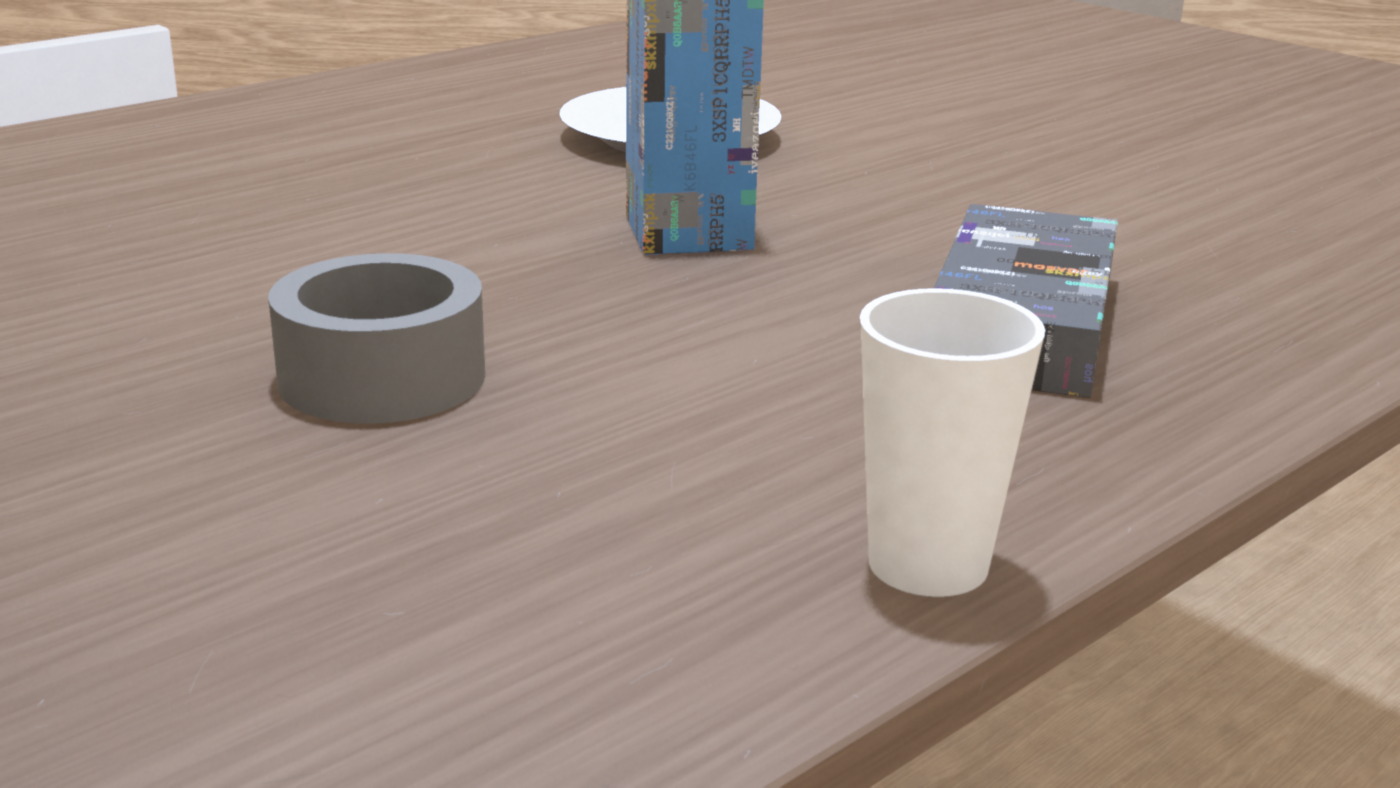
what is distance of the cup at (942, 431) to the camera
58.3 centimetres or so.
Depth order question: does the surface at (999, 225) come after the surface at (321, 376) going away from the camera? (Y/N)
Y
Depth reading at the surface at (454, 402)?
I'd estimate 76.6 centimetres.
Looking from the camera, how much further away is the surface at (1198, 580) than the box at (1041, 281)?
I'd say 146.8 centimetres.
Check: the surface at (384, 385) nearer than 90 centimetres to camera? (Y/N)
Y
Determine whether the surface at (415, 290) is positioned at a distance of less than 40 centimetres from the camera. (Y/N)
N
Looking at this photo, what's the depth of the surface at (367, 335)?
Looks like 72.9 centimetres.
